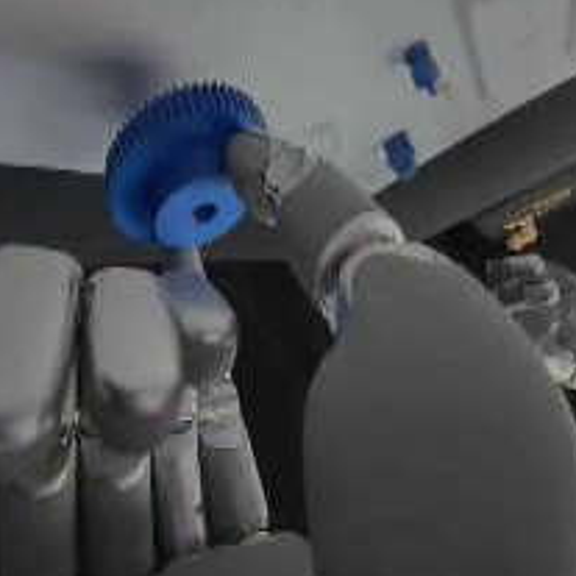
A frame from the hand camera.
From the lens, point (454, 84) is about 0.207 m away.
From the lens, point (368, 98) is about 0.197 m away.
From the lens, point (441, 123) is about 0.253 m away.
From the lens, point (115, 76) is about 0.120 m away.
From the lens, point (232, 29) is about 0.123 m away.
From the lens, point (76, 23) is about 0.094 m away.
